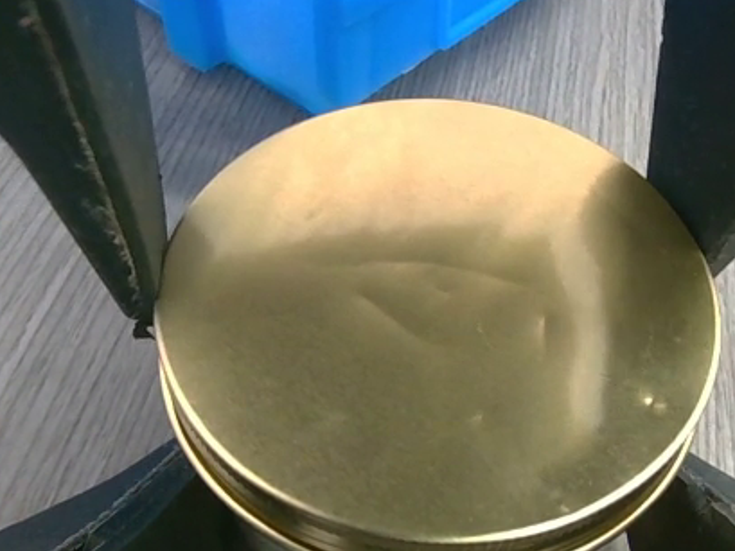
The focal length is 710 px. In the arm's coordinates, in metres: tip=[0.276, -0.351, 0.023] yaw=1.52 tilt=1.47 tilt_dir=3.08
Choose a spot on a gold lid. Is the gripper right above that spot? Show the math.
Gold lid: pixel (437, 318)
Going straight down, the gripper lands at: (433, 440)
Gap right in the picture: about -0.003 m
Gap up in the picture: about -0.010 m (measured parallel to the ground, though from here the point appears above the landing spot)
Picture right, in the arm's axes = (cos(yaw), sin(yaw)) = (cos(1.52), sin(1.52)) = (0.051, 0.999)
Picture up, in the arm's axes = (-sin(yaw), cos(yaw)) = (-0.999, 0.051)
Move = gap right * picture right + gap up * picture up = -0.003 * (0.051, 0.999) + (-0.010) * (-0.999, 0.051) = (0.010, -0.004) m
Target = tip + move = (0.276, -0.351) + (0.010, -0.004) = (0.286, -0.355) m
Distance to move = sqrt(0.010^2 + (-0.004)^2) = 0.011 m
Lined up (within 0.02 m)? 0.011 < 0.02, so yes
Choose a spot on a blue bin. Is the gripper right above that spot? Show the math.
Blue bin: pixel (322, 8)
Going straight down, the gripper lands at: (433, 440)
Gap right in the picture: about -0.030 m
Gap up in the picture: about 0.089 m
Picture right, in the arm's axes = (cos(yaw), sin(yaw)) = (cos(1.52), sin(1.52)) = (0.051, 0.999)
Picture up, in the arm's axes = (-sin(yaw), cos(yaw)) = (-0.999, 0.051)
Move = gap right * picture right + gap up * picture up = -0.030 * (0.051, 0.999) + 0.089 * (-0.999, 0.051) = (-0.090, -0.025) m
Target = tip + move = (0.276, -0.351) + (-0.090, -0.025) = (0.186, -0.376) m
Distance to move = sqrt((-0.090)^2 + (-0.025)^2) = 0.093 m
Lined up (within 0.02 m)? 0.093 >= 0.02, so no
